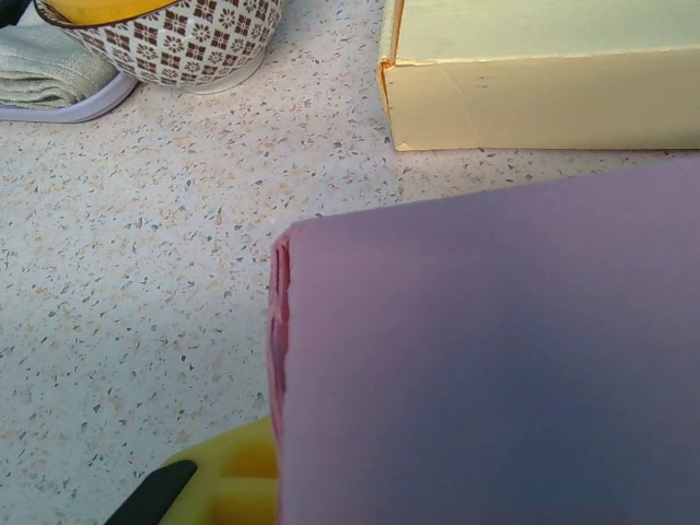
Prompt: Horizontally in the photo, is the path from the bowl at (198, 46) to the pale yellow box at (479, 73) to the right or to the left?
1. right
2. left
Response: 1

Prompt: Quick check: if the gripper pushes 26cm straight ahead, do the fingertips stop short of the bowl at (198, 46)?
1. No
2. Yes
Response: 1

